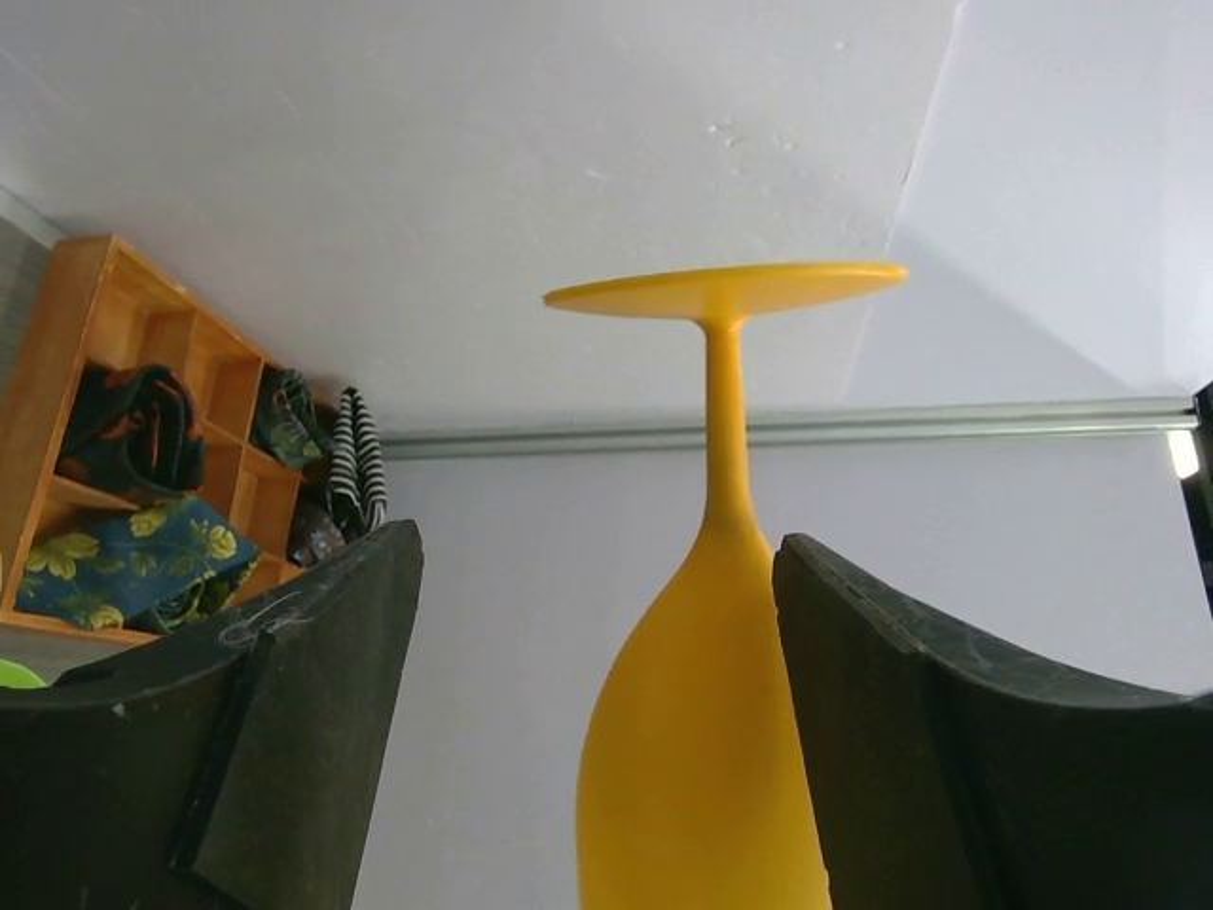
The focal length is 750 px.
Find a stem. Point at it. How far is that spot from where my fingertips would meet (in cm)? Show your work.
Where the fingertips would meet: at (595, 542), depth: about 14.9 cm
Stem: at (730, 507), depth: about 15.9 cm
Ahead = object depth - fingertip depth = 15.9 - 14.9 = 1.0 cm
Right of the fingertips: about 2.9 cm
Down from the fingertips: about -0.6 cm
Distance = sqrt(ahead^2 + right^2 + down^2) = sqrt(1.0^2 + 2.9^2 + (-0.6)^2) = 3.1 cm
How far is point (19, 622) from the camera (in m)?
0.42
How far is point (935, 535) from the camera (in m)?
0.79
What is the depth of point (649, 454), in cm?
86.7
